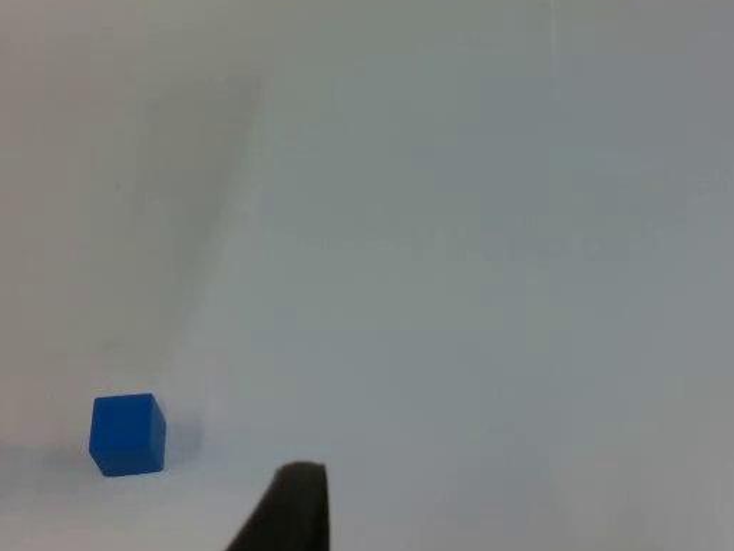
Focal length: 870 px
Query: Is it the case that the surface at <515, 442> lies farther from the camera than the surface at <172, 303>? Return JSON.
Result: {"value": false}
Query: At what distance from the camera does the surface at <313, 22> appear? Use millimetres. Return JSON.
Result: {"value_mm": 680}
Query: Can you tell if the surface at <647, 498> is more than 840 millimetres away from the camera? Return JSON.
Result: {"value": false}
